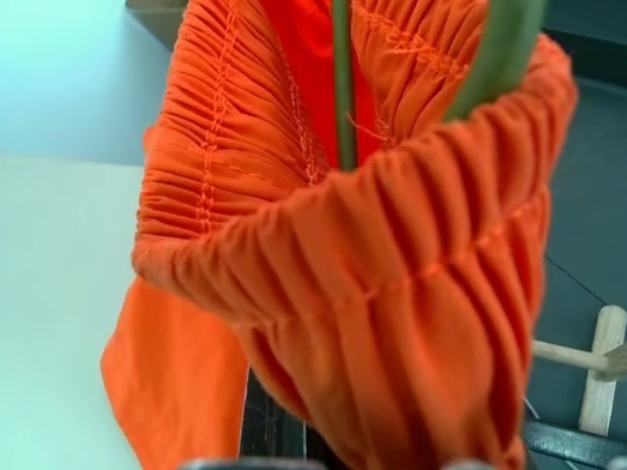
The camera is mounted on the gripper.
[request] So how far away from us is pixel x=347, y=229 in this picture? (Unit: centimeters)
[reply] 8.7 cm
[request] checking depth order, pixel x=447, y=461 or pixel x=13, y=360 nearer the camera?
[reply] pixel x=447, y=461
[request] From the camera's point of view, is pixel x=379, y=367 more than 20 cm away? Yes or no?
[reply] no
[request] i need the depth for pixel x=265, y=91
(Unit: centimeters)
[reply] 14.6 cm
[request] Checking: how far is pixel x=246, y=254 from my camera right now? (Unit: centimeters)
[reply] 9.3 cm
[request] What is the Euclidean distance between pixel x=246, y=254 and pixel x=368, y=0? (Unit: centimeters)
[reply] 6.3 cm
